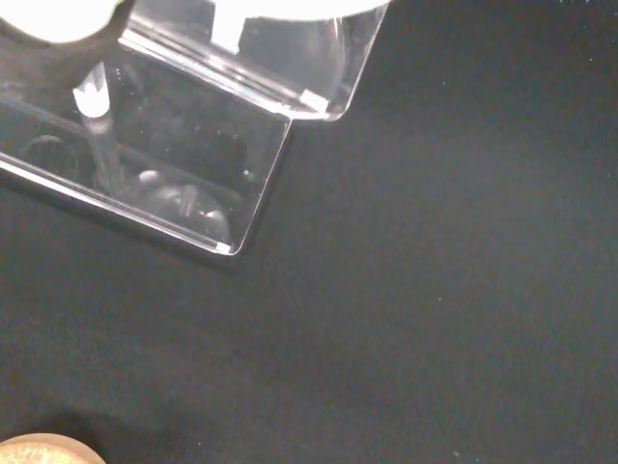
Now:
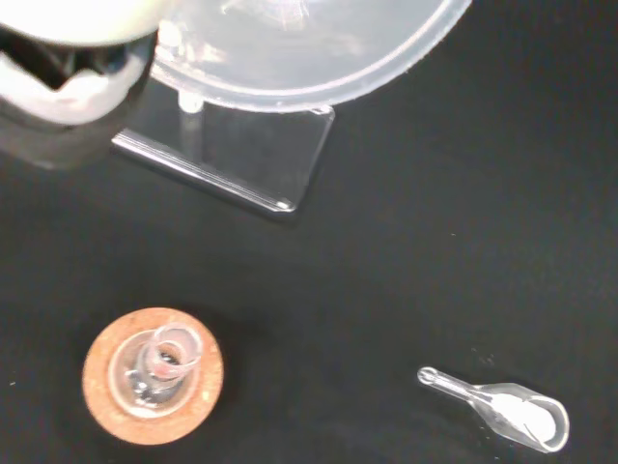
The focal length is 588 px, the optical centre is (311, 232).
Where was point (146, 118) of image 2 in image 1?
[25, 124]
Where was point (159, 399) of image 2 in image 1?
out of view
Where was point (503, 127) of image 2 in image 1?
[513, 138]
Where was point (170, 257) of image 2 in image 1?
[57, 331]
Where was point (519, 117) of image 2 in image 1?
[534, 125]
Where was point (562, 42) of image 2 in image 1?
[592, 21]
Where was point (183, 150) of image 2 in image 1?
[80, 172]
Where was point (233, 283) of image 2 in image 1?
[146, 366]
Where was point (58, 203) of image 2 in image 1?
out of view
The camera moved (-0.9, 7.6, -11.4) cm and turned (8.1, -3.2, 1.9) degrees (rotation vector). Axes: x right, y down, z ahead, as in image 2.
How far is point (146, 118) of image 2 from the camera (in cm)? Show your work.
In image 1: (25, 124)
Lens distortion: small
Without the rotation = (25, 124) rotated by (-8.1, 3.2, -1.9) degrees = (66, 219)
Shift in y = 219 - 118 = 101 px
Pixels from centre = 219 - 232 = -13 px
Depth = (focal length * move down - pixels from centre * move ahead) / shift = (588 * 7.6 - (-13) * (-11.4)) / 101 = (4468.8 - 148.2) / 101 = 4320.6 / 101 = 42.8 cm
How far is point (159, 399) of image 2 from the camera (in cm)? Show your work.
In image 1: out of view, so can't triangulate
Estimated depth: about 35.3 cm
